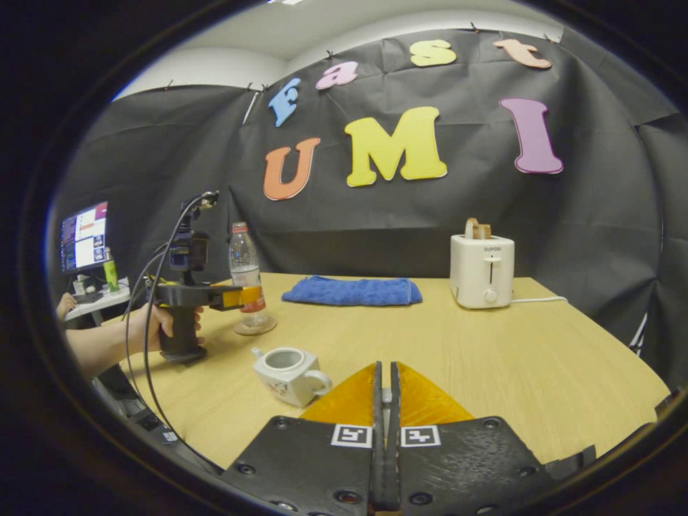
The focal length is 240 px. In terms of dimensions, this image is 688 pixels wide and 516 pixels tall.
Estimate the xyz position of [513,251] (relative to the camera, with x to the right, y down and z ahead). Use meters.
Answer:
(0.334, -0.018, 0.363)

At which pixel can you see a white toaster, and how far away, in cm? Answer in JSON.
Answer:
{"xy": [481, 271], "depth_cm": 38.9}

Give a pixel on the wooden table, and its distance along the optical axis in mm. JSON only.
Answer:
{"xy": [502, 366], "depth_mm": 210}

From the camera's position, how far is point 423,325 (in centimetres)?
38.7

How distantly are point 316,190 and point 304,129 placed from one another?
0.367 meters

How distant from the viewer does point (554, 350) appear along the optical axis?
0.196 m

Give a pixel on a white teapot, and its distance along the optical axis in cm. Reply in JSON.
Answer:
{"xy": [287, 373], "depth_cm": 18.9}

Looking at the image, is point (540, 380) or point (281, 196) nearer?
point (540, 380)

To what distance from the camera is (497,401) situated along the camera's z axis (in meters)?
0.153

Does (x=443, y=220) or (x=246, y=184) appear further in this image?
(x=246, y=184)

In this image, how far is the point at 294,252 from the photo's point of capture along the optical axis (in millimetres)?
910

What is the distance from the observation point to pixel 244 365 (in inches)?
11.42

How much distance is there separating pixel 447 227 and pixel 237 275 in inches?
22.03

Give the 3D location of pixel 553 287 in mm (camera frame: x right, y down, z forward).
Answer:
(607, 99, 453)

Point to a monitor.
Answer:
(83,236)

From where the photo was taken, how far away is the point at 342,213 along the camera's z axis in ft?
2.554

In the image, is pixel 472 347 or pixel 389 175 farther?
pixel 389 175

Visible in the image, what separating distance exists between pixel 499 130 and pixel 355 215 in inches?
22.18

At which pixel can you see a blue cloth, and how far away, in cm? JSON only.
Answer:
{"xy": [352, 292], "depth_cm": 58.2}

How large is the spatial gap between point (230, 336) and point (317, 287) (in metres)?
0.296

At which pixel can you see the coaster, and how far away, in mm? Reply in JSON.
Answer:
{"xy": [254, 330], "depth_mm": 411}

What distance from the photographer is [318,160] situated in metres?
0.818

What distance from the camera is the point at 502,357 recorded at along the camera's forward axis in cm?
23.0
